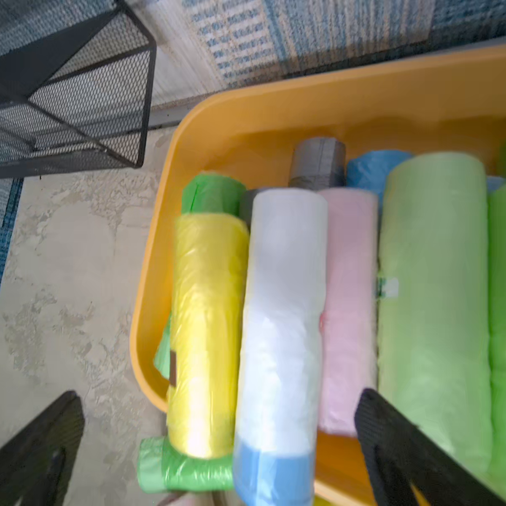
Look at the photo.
Q1. To slide the green roll at (431, 325) away from the centre of the photo, which side of it should you push on, right or left?
A1. left

Q2. A hand sweeping in sideways from the right side of the frame would come level with which one first, the pink roll at (350, 310) or the yellow roll at (212, 236)?
A2. the pink roll

Q3. After img = np.flipud(img), which side of the green roll at (431, 325) is the yellow roll at (212, 236) on, left or right?
A3. left

Q4. Which side edge of the image is the shallow orange-yellow storage box at (454, 100) close to, left or right?
A4. right

Q5. From the camera's view, which way would the pink roll at (350, 310) have to be slid to move it away from the gripper, right or left?
A5. right

